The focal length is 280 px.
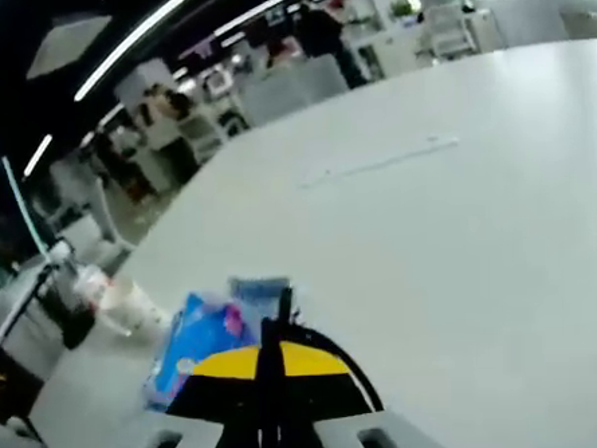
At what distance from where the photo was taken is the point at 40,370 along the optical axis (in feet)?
3.356

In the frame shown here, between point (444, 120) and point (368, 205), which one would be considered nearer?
point (368, 205)

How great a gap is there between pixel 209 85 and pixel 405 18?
2743 millimetres

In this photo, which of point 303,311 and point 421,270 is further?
point 303,311

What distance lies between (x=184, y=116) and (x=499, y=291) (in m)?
3.049

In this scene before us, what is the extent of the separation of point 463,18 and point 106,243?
12.876 ft

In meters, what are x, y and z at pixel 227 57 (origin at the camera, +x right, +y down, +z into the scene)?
(-0.867, -2.188, 3.177)

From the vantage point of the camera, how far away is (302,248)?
377mm

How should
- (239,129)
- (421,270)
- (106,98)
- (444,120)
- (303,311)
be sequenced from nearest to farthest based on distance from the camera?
(421,270)
(303,311)
(444,120)
(239,129)
(106,98)

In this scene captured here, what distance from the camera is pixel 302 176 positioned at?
552 mm

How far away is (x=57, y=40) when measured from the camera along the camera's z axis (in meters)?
1.650

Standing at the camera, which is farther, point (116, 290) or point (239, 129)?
point (239, 129)

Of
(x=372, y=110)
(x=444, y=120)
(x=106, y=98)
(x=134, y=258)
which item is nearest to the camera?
(x=444, y=120)

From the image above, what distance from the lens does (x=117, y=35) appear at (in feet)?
9.090

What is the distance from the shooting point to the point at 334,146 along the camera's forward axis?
602 mm

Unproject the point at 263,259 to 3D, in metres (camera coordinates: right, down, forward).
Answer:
(-0.048, 0.050, 0.393)

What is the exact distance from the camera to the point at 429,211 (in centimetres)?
32.3

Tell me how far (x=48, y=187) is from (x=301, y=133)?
4852 mm

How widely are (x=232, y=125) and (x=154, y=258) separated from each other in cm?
277.6

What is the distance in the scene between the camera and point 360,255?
321mm

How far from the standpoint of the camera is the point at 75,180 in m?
3.684

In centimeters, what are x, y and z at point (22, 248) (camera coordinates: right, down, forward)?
(-67.2, 6.9, 45.0)

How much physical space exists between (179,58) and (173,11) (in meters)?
0.822
